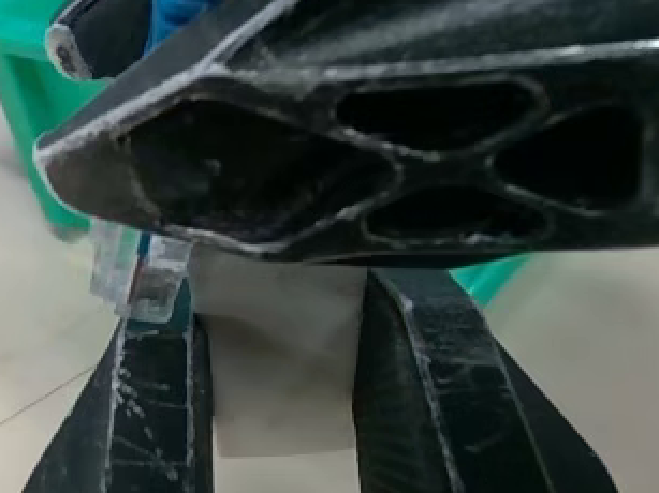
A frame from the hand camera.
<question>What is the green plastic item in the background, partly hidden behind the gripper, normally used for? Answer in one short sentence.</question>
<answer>I can't tell what it's for, because only parts of the green plastic item are visible.</answer>
<question>How far is point (x=121, y=46) from me, looking through this camera? (Unit: centimeters)</question>
<answer>7.1 centimeters</answer>
<question>Does the spot seen at (x=269, y=371) appear closer to the camera than point (x=108, y=429) in this picture? (Y/N)</question>
<answer>N</answer>
<question>Please compute the straight-line distance between point (x=318, y=335) and the spot seen at (x=269, y=371). (Unit: centimeters)</question>
<answer>0.7 centimeters</answer>
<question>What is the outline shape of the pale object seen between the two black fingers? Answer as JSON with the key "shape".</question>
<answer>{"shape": "roughly rectangular"}</answer>
<question>Where along the depth axis is point (x=318, y=335), counting from the camera? (Unit: centimeters)</question>
<answer>8.4 centimeters</answer>
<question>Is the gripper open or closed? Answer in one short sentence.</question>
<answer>The gripper's two black fingers are apart, with a pale block-like object visible between them.</answer>
